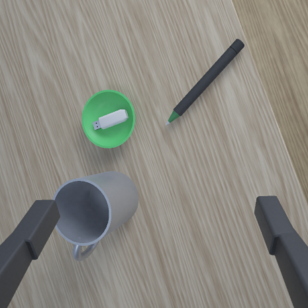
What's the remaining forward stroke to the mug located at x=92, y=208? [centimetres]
22 centimetres more.

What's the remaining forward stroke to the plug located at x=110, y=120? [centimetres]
26 centimetres more.

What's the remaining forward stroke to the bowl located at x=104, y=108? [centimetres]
28 centimetres more.

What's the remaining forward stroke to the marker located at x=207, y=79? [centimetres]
26 centimetres more.

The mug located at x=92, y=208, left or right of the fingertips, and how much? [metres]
0.12 metres left, approximately.

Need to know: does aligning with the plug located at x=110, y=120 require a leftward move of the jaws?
Yes

